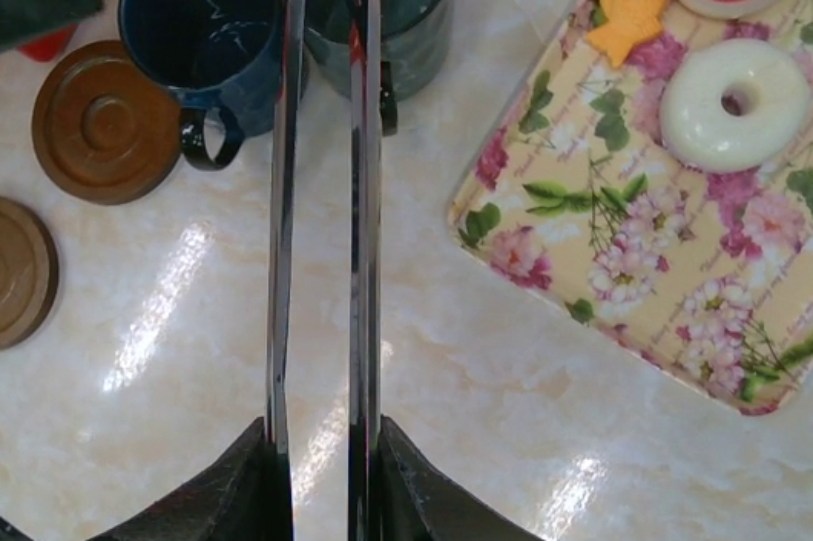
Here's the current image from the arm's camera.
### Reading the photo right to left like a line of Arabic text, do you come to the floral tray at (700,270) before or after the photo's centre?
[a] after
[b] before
[b]

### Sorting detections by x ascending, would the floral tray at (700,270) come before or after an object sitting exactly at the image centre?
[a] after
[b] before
[a]

